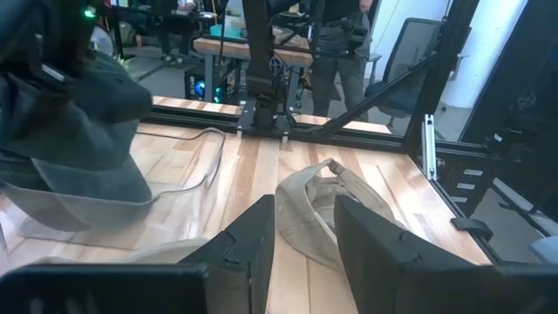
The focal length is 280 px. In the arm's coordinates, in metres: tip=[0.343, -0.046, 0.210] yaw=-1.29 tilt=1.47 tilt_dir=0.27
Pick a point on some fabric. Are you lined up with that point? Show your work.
Fabric: pixel (297, 196)
Going straight down, the gripper lands: below the picture
Error right in the picture ≈ 0.024 m
Error up in the picture ≈ 0.228 m
Picture right, in the arm's axes = (cos(yaw), sin(yaw)) = (cos(-1.29), sin(-1.29)) = (0.277, -0.961)
Picture up, in the arm's axes = (-sin(yaw), cos(yaw)) = (0.961, 0.277)
Move = error right * picture right + error up * picture up = 0.024 * (0.277, -0.961) + 0.228 * (0.961, 0.277) = (0.226, 0.040) m
New position = tip + move = (0.343, -0.046) + (0.226, 0.040) = (0.569, -0.006) m
Length of the move = sqrt(0.226^2 + 0.040^2) = 0.230 m
Lined up (within 0.02 m)? 0.230 >= 0.02, so no
